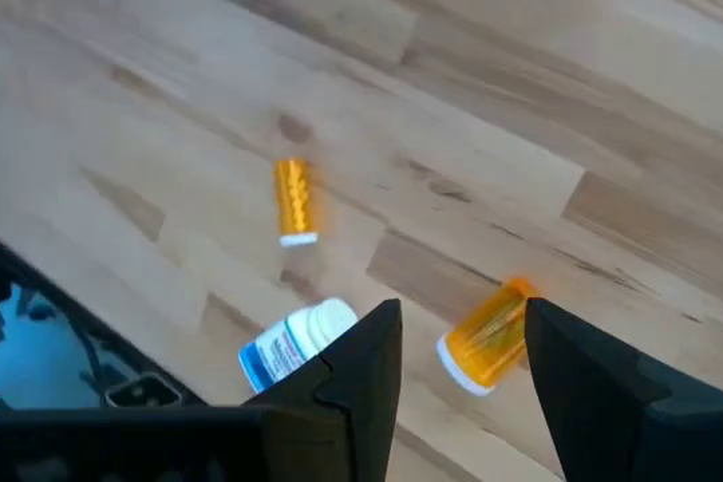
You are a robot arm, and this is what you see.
**Question:** Of two statements, 'the orange medicine bottle near [481, 348] is left of the centre' and 'the orange medicine bottle near [481, 348] is right of the centre', which is false, the second or the first?
**Answer:** the first

**Question:** When the orange medicine bottle near [481, 348] is dragged toward the photo's centre, which side of it leads, left or right?
**Answer:** left

